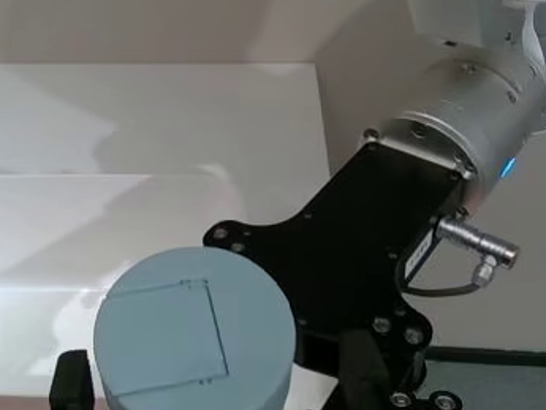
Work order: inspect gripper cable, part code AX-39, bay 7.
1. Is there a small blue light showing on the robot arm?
Yes, a small blue light is showing on the silver arm.
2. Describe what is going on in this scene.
A silver robot arm with a black gripper reaches in from the upper right. A round, pale blue-grey object sits at the gripper, in front of a white surface with shadows across it.
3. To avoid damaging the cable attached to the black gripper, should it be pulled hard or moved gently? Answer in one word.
Gently
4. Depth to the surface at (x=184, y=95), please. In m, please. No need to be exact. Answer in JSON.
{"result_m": 0.79}
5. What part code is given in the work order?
AX-39
